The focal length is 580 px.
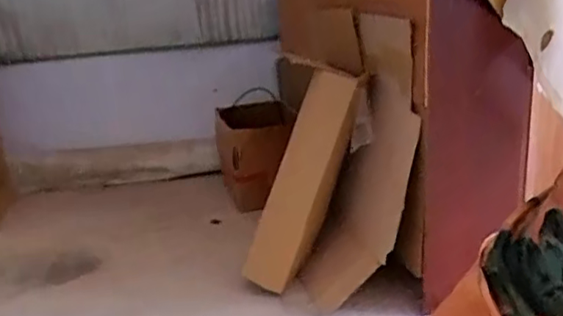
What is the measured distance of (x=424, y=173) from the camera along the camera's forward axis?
1.349 meters

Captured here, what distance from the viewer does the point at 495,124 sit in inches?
55.91

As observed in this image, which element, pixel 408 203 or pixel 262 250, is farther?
pixel 262 250

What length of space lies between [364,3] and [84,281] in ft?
3.548

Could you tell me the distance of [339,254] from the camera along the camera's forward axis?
138.8 centimetres

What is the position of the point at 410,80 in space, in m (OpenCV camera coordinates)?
(0.291, -0.175, 1.323)

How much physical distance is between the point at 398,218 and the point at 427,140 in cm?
19.2

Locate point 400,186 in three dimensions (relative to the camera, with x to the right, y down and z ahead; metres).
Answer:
(0.272, 0.065, 1.334)

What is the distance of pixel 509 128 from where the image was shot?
4.740 ft

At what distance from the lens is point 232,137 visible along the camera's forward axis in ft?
5.972

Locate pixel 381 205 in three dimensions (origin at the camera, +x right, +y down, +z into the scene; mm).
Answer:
(229, 109, 1348)

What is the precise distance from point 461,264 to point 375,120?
17.08 inches

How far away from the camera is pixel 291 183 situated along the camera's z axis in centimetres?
153.8

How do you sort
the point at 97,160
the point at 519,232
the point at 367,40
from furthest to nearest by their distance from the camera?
the point at 97,160 → the point at 367,40 → the point at 519,232

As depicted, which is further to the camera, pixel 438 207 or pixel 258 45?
pixel 258 45

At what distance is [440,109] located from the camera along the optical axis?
129.8 cm

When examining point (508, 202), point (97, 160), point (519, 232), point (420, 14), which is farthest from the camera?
point (97, 160)

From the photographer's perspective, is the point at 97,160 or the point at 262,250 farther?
the point at 97,160

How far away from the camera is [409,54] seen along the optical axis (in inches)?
52.09

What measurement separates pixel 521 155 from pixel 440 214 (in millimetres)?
268

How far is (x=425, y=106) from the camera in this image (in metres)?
1.277

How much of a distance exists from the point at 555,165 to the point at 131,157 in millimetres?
1577

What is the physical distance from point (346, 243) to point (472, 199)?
34.7 centimetres
